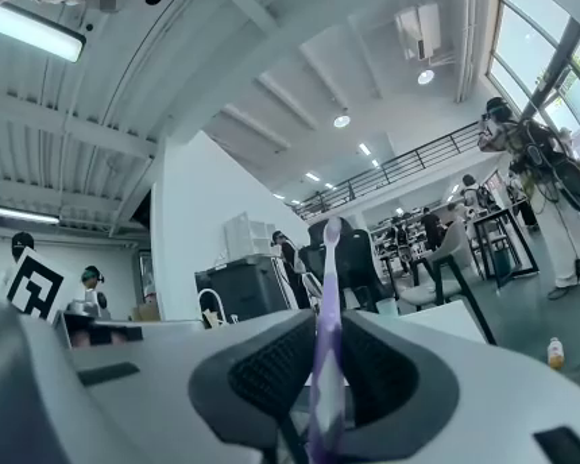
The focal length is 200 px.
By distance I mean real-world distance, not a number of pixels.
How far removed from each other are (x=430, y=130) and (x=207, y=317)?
22.114 feet

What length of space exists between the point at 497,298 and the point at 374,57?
5864 mm

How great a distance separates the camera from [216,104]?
1.593 metres

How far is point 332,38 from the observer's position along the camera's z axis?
137.39 inches

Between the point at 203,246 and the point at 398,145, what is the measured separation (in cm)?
583.1

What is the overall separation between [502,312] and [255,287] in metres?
1.974

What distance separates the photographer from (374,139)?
5645 mm

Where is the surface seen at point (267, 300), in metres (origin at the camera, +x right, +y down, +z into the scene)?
(-0.191, 0.557, 1.669)

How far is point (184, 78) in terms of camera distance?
1.494m

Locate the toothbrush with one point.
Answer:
(324, 343)

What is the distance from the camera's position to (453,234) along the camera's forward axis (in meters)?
1.035

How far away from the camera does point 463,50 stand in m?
2.484

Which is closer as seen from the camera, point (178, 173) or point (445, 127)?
point (178, 173)

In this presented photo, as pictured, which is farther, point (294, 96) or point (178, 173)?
point (294, 96)

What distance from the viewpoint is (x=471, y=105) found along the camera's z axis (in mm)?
3784

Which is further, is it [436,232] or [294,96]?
[294,96]

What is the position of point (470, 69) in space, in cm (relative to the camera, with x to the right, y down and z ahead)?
(432.1, -408.2, 286.1)

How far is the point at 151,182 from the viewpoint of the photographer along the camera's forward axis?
244.9 centimetres
